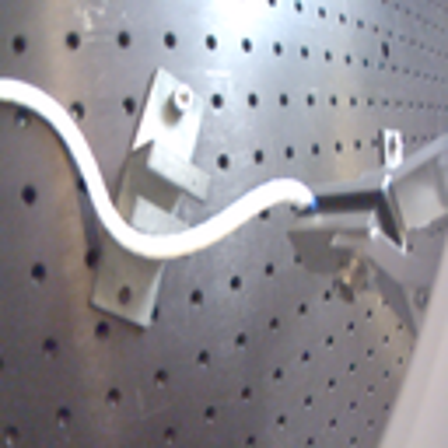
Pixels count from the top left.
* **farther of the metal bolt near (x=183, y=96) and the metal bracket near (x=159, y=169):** the metal bolt
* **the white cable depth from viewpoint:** 11.8 cm
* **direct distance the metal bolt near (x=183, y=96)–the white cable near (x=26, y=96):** 6.8 cm
